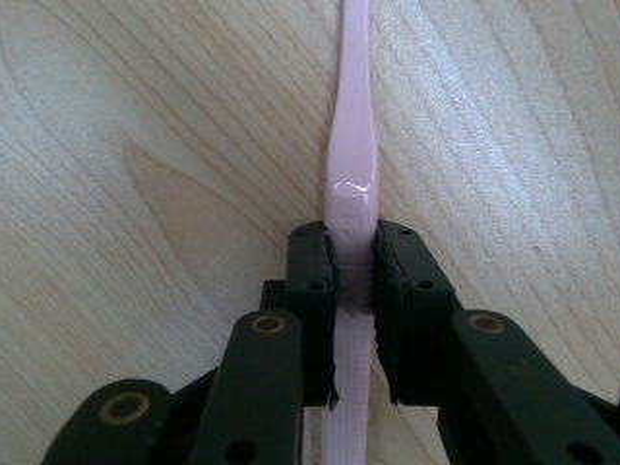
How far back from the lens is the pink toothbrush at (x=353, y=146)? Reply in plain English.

Estimated at 4.0 inches.

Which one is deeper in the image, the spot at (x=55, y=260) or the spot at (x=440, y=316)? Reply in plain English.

It would be the spot at (x=55, y=260).

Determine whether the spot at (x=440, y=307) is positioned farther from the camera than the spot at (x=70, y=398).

Nope.

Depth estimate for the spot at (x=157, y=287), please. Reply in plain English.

About 4.5 inches from the camera.

